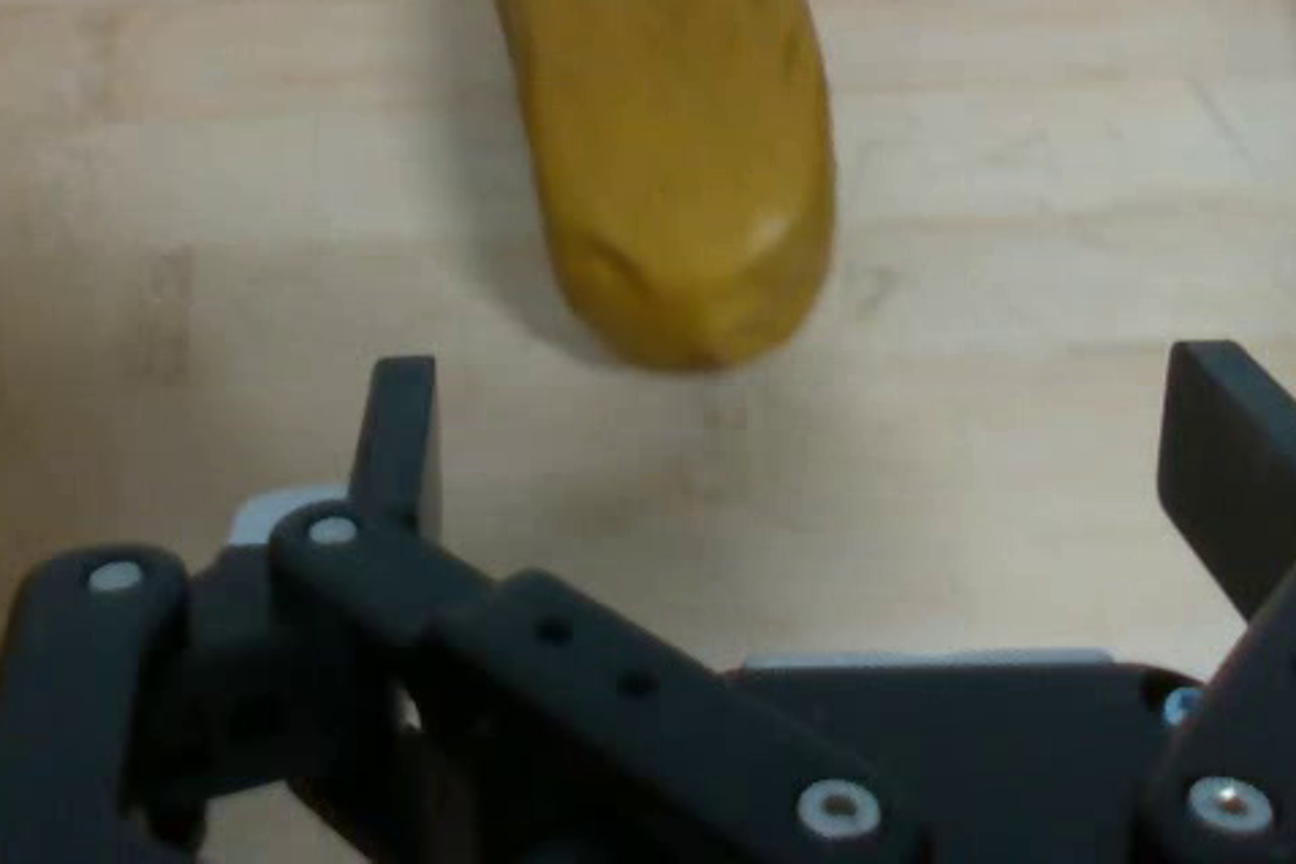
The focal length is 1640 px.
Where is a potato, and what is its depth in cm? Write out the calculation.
Position in the image: (667, 134)
Opposite edges: (524, 126), (822, 64)
Apparent size = sqrt((822 - 524)^2 + (126 - 64)^2) = 304 px
Real size ≈ 4.7 cm
Depth = focal length * real size / apparent size = 1640 * 4.7 / 304 = 25.4 cm
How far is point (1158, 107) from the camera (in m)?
0.303
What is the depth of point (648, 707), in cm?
10.4
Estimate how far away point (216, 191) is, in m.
0.300
